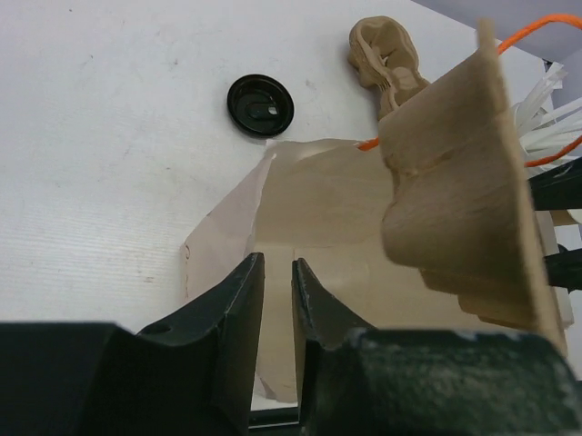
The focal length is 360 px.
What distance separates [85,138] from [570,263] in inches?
17.21

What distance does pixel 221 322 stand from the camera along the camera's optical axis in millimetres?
79

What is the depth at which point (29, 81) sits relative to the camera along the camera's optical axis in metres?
0.39

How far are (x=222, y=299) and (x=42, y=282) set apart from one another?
339 mm

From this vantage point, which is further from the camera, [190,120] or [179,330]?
[190,120]

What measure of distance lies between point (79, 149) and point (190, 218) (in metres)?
0.14

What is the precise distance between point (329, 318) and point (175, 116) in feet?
1.37

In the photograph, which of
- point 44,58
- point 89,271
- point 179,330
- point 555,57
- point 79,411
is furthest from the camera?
point 555,57

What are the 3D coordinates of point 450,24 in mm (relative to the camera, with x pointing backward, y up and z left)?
(-719, 403, -328)

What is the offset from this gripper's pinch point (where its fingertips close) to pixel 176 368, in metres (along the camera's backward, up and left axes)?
(0.102, -0.002, 0.010)

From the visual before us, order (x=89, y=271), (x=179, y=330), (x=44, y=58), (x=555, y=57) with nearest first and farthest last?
(x=179, y=330)
(x=89, y=271)
(x=44, y=58)
(x=555, y=57)

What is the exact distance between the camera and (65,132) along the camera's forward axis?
15.24 inches

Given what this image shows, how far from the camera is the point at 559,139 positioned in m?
0.49

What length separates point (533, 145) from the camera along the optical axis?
50.3 centimetres

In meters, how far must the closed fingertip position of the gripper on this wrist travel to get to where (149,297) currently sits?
0.28

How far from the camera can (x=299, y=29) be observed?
1.827 ft

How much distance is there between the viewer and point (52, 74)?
396 mm

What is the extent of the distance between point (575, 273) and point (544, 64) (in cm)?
93.3

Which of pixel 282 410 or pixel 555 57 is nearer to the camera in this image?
pixel 282 410

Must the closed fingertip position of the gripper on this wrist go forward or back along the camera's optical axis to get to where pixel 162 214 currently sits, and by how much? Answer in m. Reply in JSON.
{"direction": "forward", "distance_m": 0.257}

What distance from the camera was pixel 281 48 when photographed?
53.3 centimetres

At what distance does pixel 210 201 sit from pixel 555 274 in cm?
35.5

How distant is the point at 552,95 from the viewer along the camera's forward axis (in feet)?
2.78

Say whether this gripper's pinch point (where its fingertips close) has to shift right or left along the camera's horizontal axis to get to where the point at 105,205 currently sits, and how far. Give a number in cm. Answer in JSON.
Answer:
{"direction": "left", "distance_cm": 19.5}

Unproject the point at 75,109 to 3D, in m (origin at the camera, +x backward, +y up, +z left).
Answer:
(-0.396, 0.126, 0.240)

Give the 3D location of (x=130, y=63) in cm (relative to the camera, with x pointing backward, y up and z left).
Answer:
(-43.5, 19.5, 19.5)

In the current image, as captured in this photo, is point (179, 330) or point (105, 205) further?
point (105, 205)
